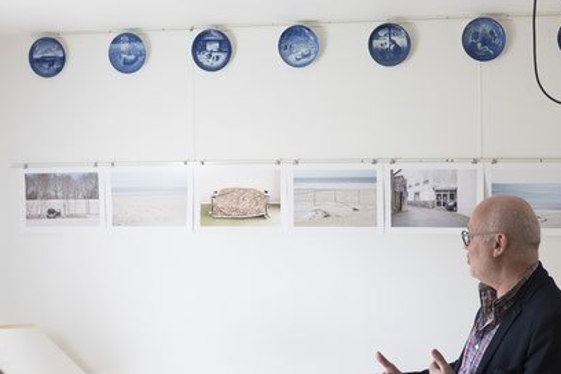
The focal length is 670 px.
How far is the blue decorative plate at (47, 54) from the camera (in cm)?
322.3
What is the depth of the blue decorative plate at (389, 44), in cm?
300.0
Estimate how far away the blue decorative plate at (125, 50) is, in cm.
316.4
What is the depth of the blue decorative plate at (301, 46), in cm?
305.1
